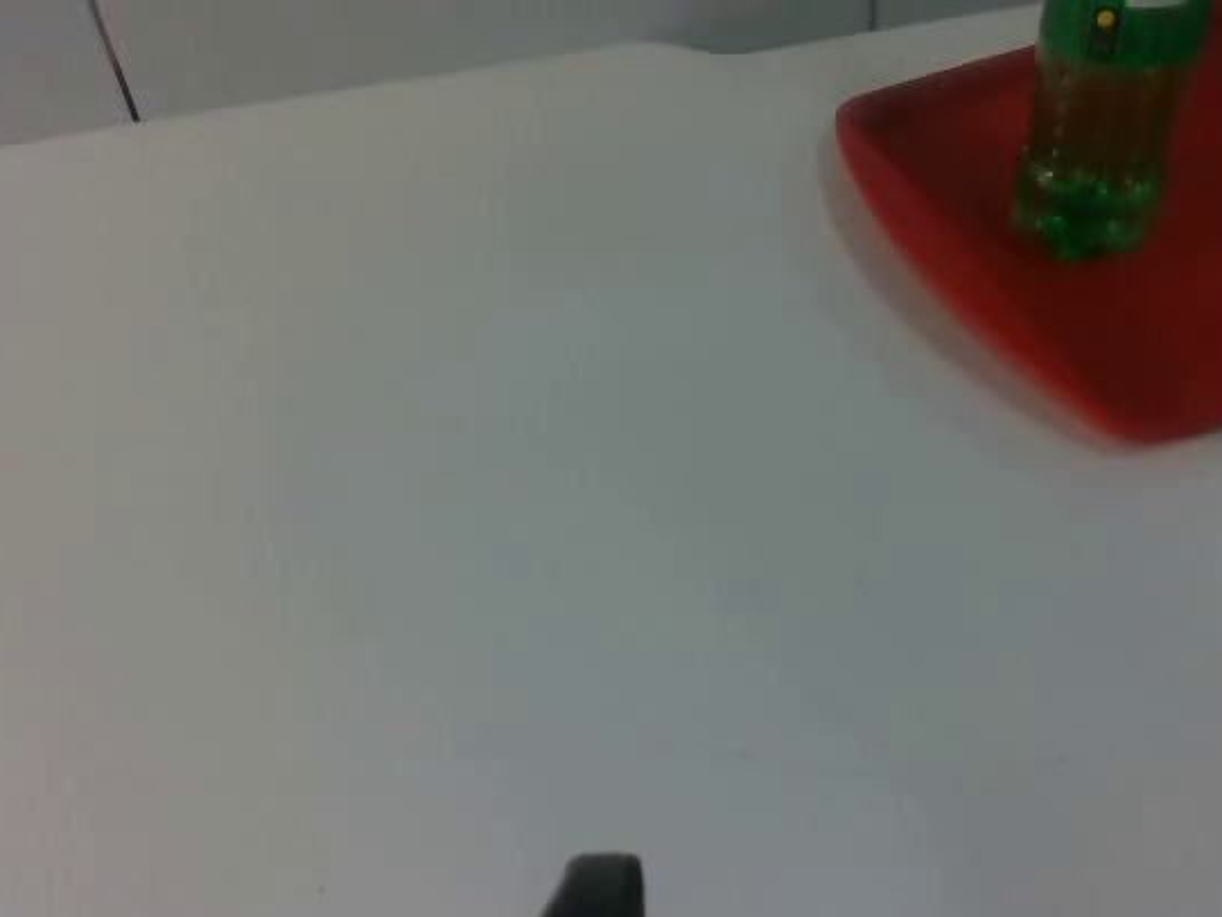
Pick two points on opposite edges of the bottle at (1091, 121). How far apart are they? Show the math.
Actual size ≈ 5.5 cm
Edges: (1033, 112), (1169, 135)
Apparent size = √((1169 - 1033)² + (135 - 112)²) = 138 px
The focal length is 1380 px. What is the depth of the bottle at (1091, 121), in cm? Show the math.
Depth = focal length · actual size / apparent size = 1380 · 5.5 / 138 = 55.0 cm
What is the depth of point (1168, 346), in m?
0.578
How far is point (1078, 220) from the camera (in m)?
0.597
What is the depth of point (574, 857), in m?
0.432
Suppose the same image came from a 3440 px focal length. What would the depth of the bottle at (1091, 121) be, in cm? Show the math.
Depth = focal length · actual size / apparent size = 3440 · 5.5 / 138 = 137.1 cm
